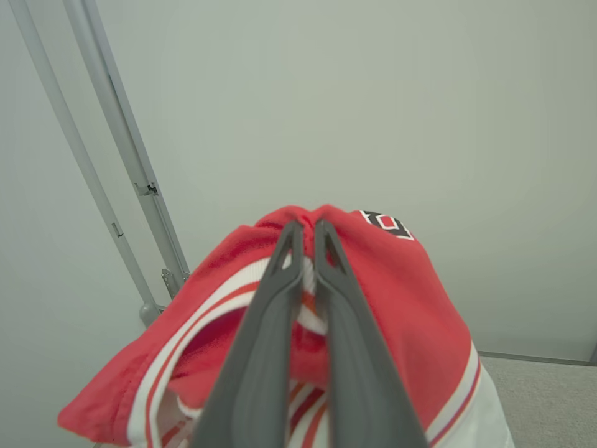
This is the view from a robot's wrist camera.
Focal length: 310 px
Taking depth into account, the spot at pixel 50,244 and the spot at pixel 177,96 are 14.5 inches apart.
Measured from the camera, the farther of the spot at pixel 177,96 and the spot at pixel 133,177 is the spot at pixel 133,177.
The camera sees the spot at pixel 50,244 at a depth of 21.3 inches.
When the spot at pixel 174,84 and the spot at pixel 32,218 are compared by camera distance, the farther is the spot at pixel 174,84.
